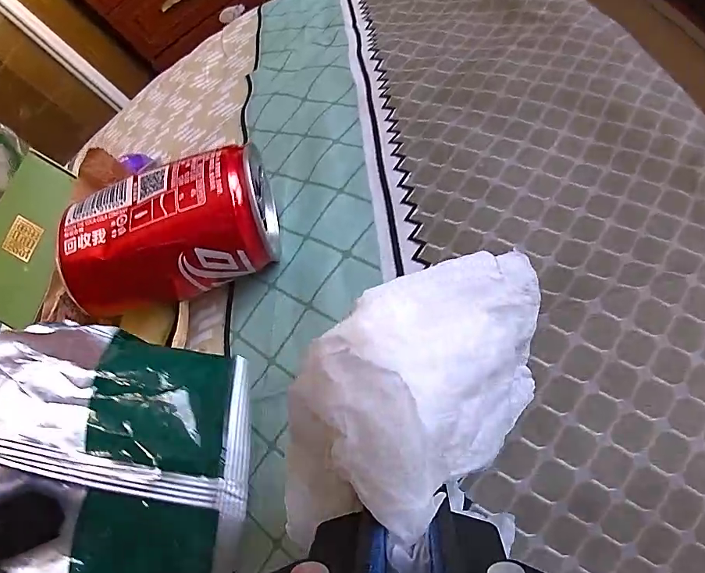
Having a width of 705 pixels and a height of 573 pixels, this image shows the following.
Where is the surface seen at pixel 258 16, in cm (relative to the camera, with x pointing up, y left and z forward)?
(25.6, 9.2, 39.4)

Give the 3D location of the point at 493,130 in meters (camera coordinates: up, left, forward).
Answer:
(0.068, -0.058, 0.191)

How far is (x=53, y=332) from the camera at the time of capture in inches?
5.22

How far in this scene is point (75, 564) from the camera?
10.2 cm

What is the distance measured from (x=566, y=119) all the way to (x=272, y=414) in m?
0.167

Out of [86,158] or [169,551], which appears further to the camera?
[86,158]

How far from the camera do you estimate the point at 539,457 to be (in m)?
0.122

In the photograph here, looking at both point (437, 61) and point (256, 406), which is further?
point (437, 61)

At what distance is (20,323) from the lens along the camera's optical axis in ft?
0.769

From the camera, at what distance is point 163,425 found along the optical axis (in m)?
0.131

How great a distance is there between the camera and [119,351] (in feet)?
0.455

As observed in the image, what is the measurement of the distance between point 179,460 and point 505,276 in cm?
10.3

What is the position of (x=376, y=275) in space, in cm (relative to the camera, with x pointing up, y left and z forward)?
(0.4, -0.9, 18.5)

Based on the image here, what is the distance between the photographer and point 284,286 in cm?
20.8

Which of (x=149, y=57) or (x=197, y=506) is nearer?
(x=197, y=506)

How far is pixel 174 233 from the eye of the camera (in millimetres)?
182

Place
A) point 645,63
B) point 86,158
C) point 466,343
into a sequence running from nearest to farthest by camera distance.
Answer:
point 466,343 < point 645,63 < point 86,158

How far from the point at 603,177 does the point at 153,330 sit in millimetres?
209

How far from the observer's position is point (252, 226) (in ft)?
0.607

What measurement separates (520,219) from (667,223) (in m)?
0.053

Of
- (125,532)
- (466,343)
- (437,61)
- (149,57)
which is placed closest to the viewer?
(466,343)

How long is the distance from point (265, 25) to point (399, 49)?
0.186 metres
